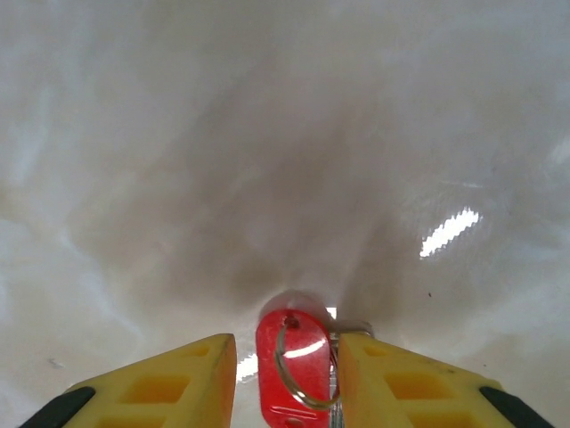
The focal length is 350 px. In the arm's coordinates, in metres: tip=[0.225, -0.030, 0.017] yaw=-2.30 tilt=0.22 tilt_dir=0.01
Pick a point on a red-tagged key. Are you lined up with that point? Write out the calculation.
Red-tagged key: pixel (289, 375)
Spot straight below the gripper: (290, 335)
Gap right in the image ≈ -0.001 m
Gap up in the image ≈ -0.014 m
Image right, in the arm's axes = (cos(yaw), sin(yaw)) = (cos(-2.30), sin(-2.30)) = (-0.666, -0.746)
Image up, in the arm's axes = (-sin(yaw), cos(yaw)) = (0.746, -0.666)
Move = gap right × image right + gap up × image up = -0.001 × (-0.666, -0.746) + (-0.014) × (0.746, -0.666) = (-0.010, 0.010) m
Goal = tip + move = (0.225, -0.030) + (-0.010, 0.010) = (0.215, -0.020) m
Distance to move = √((-0.010)² + 0.010²) = 0.014 m
Lined up (within 0.02 m)? 0.014 < 0.02, so yes
